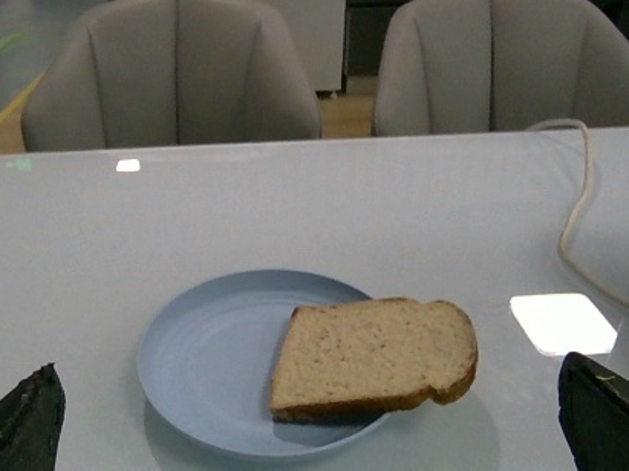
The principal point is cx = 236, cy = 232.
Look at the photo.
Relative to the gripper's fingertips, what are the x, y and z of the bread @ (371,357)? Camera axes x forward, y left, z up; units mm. (317, -83, -65)
